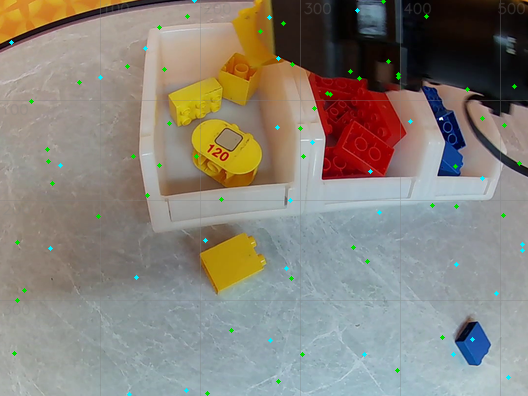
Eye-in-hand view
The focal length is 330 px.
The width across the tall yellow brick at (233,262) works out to 1.6 inches.
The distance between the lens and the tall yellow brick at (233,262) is 9.6 inches.
